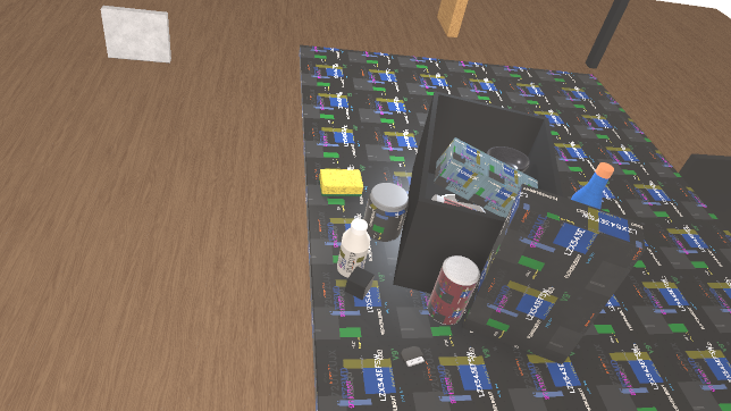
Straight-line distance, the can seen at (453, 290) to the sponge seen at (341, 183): 385 millimeters.
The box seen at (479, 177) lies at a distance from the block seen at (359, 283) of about 304 millimeters.
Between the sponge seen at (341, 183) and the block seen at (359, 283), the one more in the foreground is the block.
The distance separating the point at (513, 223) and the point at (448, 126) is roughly 459 millimeters.
